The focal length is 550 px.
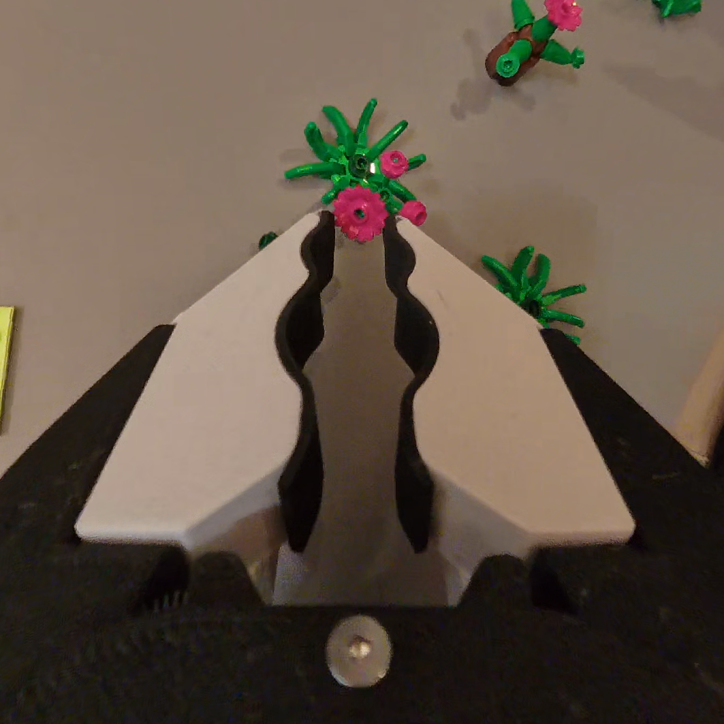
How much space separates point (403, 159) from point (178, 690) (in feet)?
0.521

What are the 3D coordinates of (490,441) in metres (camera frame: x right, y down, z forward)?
(0.018, 0.010, 0.078)

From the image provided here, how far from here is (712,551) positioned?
6.6 cm

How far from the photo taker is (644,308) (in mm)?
222

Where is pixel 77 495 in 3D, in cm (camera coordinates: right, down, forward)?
(-3.5, 1.5, 7.2)

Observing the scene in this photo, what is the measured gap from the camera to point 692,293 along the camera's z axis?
232mm

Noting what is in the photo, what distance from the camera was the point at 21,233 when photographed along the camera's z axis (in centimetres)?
14.4

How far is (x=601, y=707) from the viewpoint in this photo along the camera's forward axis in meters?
0.052

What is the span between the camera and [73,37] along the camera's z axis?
149 mm

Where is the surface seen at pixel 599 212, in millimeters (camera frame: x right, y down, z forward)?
(98, -63, 217)

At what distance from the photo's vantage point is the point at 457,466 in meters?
0.075

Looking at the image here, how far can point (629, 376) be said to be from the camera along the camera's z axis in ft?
0.709

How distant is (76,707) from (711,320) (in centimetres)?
25.8

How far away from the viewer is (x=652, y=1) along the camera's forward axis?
23.8cm

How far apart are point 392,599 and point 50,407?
0.111 meters
